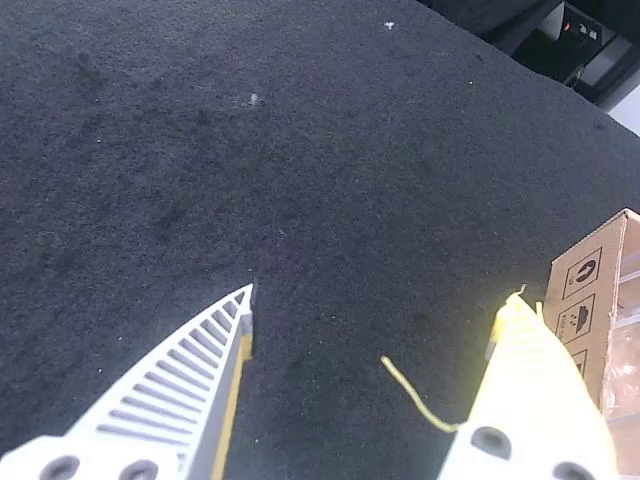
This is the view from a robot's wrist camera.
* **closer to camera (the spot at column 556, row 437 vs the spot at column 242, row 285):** the spot at column 556, row 437
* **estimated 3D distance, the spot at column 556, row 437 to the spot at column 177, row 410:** 0.067 m
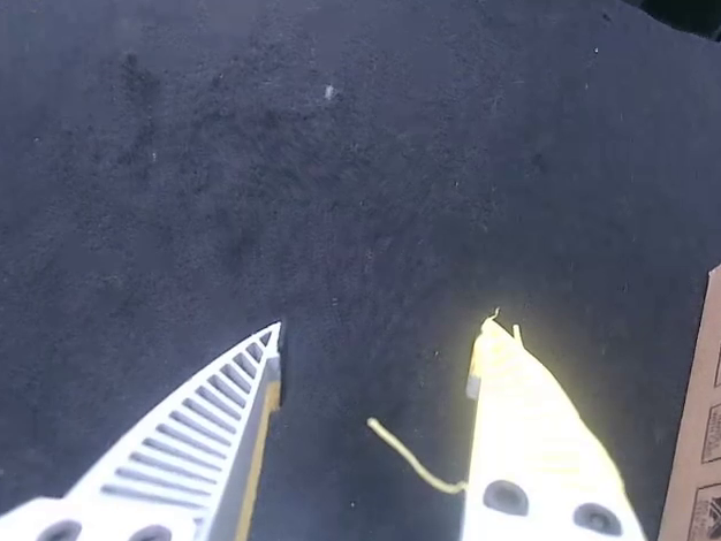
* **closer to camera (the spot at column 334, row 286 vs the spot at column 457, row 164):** the spot at column 334, row 286
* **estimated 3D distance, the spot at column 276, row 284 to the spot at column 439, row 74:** 0.152 m
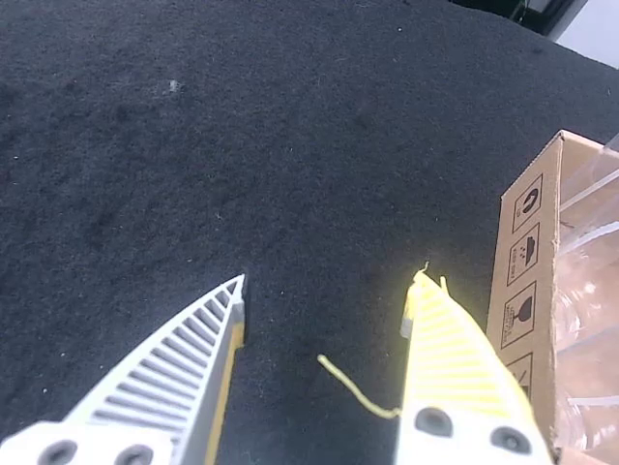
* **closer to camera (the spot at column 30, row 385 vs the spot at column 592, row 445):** the spot at column 30, row 385
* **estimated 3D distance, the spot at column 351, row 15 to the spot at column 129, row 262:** 0.241 m
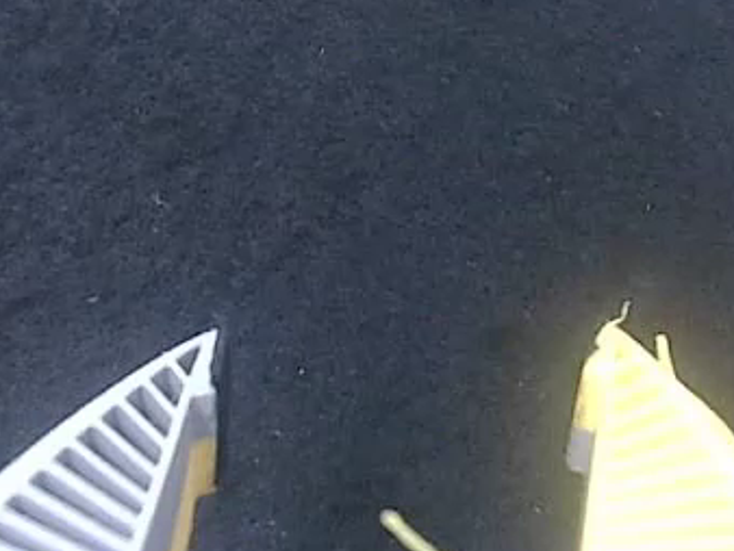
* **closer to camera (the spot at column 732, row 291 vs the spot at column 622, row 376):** the spot at column 622, row 376
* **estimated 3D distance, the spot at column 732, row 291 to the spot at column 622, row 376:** 0.114 m
